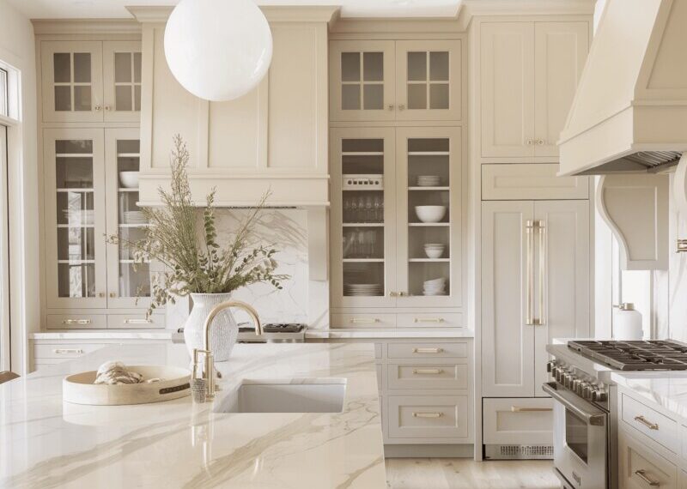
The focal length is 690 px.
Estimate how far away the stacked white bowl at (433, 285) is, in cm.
464.5
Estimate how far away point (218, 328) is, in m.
2.666
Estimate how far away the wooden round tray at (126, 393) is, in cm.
198.6
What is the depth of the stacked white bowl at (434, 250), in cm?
464.1
